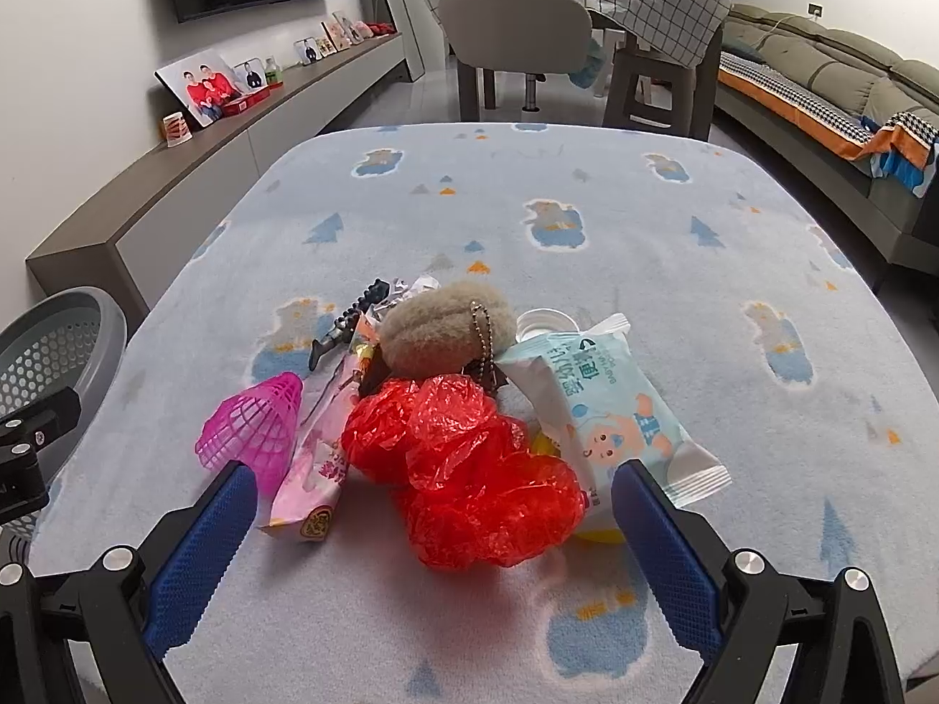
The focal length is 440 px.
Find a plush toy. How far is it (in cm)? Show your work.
Position in the image: (433, 331)
Endpoints: (383, 356), (508, 304)
Apparent size = sqrt((508 - 383)^2 + (356 - 304)^2) = 135 px
Physical size ≈ 6.8 cm
Depth = focal length * physical size / apparent size = 440 * 6.8 / 135 = 22.2 cm
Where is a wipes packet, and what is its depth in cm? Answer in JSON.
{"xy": [585, 386], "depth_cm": 18.0}
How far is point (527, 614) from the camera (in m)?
0.162
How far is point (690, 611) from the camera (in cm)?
6.2
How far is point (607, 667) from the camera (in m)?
0.140
